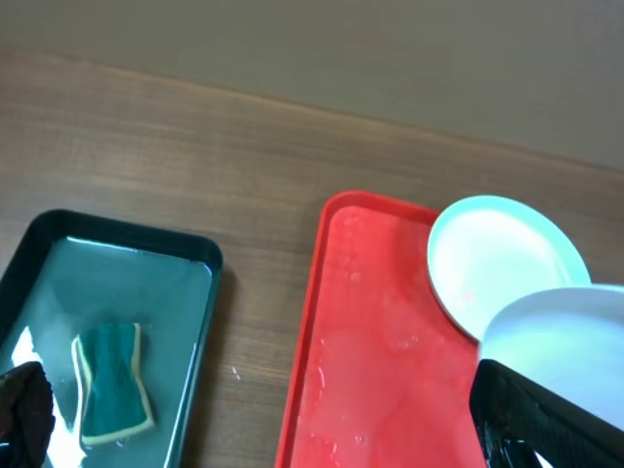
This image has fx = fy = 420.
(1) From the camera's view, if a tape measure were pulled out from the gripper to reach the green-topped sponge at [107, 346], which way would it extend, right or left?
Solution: left
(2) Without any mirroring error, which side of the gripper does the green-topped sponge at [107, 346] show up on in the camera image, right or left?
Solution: left
